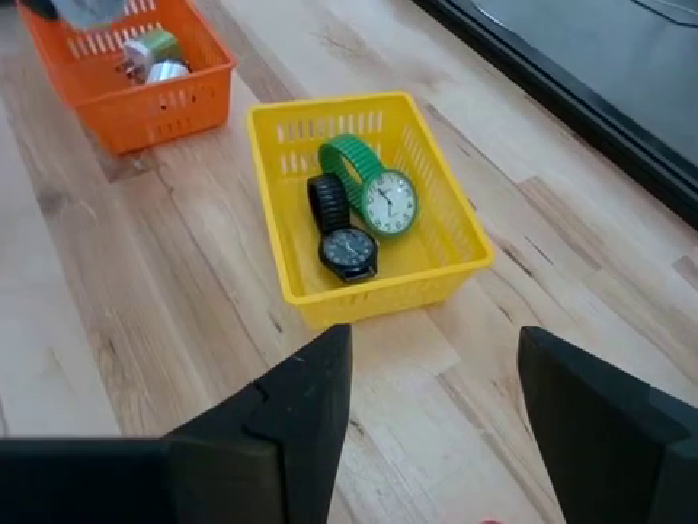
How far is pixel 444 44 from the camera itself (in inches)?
18.74

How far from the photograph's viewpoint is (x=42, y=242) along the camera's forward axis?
0.317 meters

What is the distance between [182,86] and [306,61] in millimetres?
146

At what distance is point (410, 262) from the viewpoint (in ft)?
1.015

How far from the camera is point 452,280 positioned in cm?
26.2

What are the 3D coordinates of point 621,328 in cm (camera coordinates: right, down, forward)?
(17.5, 4.3, 28.9)

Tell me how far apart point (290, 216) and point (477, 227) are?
13.5 cm

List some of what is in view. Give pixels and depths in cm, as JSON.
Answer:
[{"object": "green watch", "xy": [368, 184], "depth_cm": 30.2}, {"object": "black watch", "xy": [343, 232], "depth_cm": 30.7}]

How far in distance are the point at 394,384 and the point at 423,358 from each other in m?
0.024

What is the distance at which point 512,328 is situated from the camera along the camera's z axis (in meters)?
0.288

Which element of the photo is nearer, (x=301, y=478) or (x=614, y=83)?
(x=301, y=478)

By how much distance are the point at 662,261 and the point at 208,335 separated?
312 mm

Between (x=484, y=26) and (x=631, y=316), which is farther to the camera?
(x=484, y=26)

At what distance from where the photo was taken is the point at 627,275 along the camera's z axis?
314 millimetres

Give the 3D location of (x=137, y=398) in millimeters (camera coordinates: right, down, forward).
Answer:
(-110, 72, 259)

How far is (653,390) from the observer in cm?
7.0

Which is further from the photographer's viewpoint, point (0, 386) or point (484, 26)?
point (484, 26)

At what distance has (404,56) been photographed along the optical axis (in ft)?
1.509
